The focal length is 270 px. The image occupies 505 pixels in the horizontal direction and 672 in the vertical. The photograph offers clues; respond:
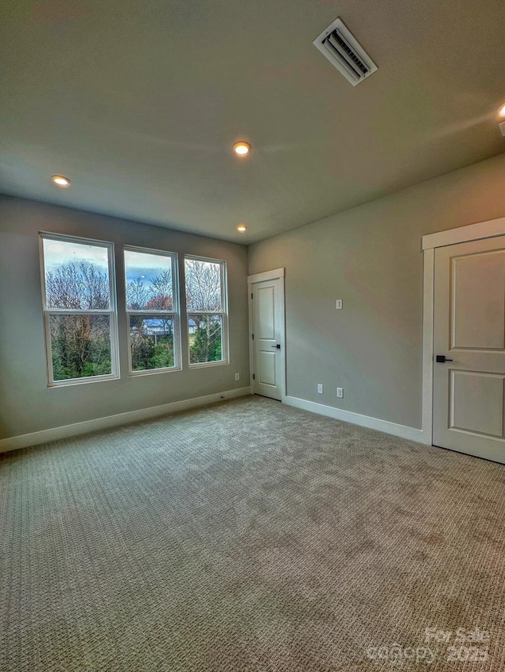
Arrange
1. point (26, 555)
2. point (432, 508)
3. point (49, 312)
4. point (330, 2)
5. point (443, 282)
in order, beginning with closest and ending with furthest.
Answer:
point (330, 2) < point (26, 555) < point (432, 508) < point (443, 282) < point (49, 312)

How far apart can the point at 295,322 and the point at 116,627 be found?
3.52 meters

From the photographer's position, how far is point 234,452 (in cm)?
276

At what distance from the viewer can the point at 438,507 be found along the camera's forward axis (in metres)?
1.88

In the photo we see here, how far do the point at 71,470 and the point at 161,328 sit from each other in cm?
204

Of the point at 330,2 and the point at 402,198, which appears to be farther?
the point at 402,198

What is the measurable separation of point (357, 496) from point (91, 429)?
3.11 metres

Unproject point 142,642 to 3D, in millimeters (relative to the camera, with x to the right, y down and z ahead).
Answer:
(-452, 1264, 1127)

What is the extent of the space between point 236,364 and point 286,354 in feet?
3.31

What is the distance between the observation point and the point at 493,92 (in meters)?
1.70

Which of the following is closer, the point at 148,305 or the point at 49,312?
the point at 49,312

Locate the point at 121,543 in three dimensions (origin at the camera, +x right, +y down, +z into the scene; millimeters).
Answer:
(-791, 1254, 1648)

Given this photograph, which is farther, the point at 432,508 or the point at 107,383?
the point at 107,383

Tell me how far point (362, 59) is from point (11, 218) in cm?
347

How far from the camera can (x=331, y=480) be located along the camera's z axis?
2.22 m

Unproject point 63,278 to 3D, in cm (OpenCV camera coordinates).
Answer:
(-225, -69, 325)

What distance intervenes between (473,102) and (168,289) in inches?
143

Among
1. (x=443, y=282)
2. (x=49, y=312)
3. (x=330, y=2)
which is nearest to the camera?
(x=330, y=2)

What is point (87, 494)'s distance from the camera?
2.15m

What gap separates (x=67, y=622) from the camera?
1.21 metres

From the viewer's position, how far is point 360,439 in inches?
118

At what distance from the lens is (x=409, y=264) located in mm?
2883

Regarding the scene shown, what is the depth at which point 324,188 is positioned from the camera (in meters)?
2.89
